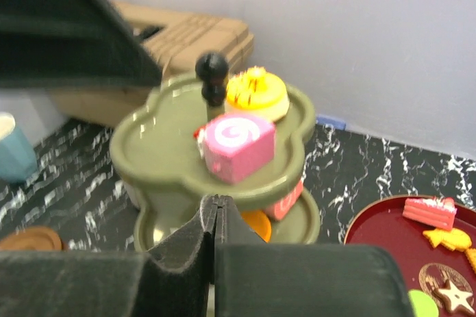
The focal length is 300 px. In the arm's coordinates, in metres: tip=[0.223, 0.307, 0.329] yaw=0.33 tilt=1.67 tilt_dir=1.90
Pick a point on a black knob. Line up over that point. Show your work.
Black knob: pixel (211, 68)
Where the gripper would land: below the image
Offset right in the image: about -0.008 m
Offset up in the image: about 0.137 m
Image right, in the arm's axes = (cos(yaw), sin(yaw)) = (cos(0.33), sin(0.33)) = (0.946, 0.324)
Image up, in the arm's axes = (-sin(yaw), cos(yaw)) = (-0.324, 0.946)
Move = offset right * image right + offset up * image up = -0.008 * (0.946, 0.324) + 0.137 * (-0.324, 0.946) = (-0.052, 0.127) m
Goal = tip + move = (0.223, 0.307) + (-0.052, 0.127) = (0.171, 0.434) m
Length of the move = sqrt((-0.052)^2 + 0.127^2) = 0.137 m
Already lined up (within 0.02 m)? 0.137 >= 0.02, so no
